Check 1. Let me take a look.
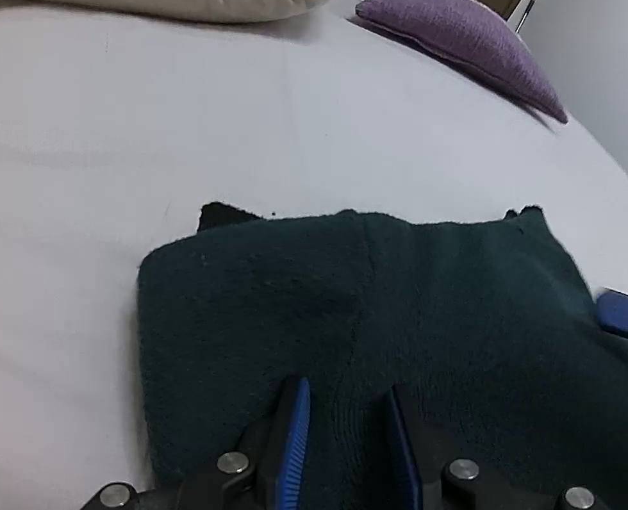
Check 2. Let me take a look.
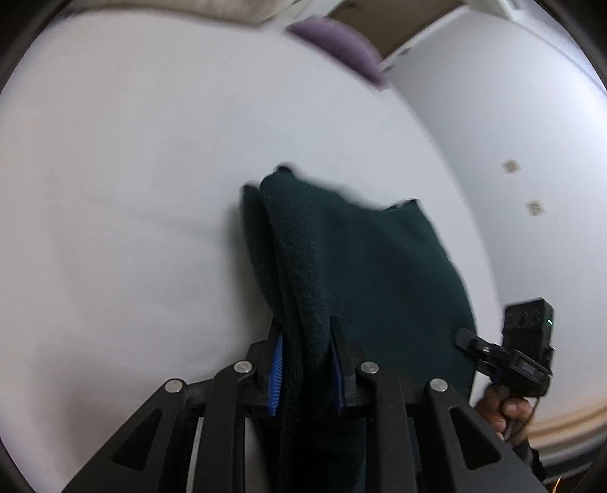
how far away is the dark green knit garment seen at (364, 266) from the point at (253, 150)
About 14.6 cm
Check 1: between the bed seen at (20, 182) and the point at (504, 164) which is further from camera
The point at (504, 164)
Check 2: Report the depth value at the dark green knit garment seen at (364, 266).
About 15.3 cm
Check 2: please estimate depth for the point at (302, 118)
About 27.4 cm
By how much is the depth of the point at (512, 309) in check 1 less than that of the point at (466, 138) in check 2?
99.2 cm
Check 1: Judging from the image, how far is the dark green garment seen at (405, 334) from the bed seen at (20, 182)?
About 19.2 cm
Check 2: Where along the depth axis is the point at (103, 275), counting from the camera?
About 9.7 cm
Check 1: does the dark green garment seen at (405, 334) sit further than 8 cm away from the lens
Yes
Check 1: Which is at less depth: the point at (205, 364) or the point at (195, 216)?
The point at (205, 364)
